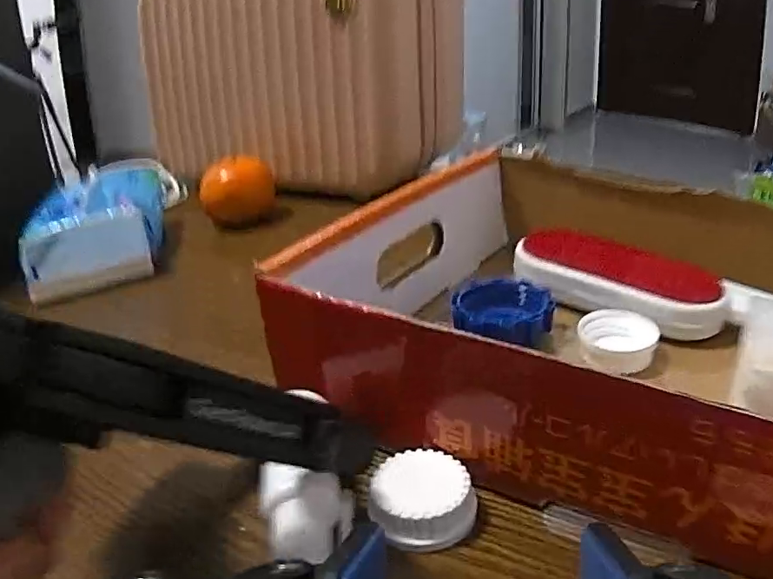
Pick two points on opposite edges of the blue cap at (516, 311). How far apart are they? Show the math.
Physical span ≈ 5.6 cm
Edges: (453, 295), (552, 321)
Apparent span = √((552 - 453)² + (321 - 295)²) = 102 px
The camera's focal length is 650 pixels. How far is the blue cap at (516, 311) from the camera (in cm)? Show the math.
Depth = focal length · physical span / apparent span = 650 · 5.6 / 102 = 35.7 cm
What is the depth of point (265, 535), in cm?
23.2
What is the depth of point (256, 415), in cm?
16.1
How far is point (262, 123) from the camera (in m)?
0.519
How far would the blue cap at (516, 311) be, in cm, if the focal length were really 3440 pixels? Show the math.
Depth = focal length · physical span / apparent span = 3440 · 5.6 / 102 = 188.9 cm
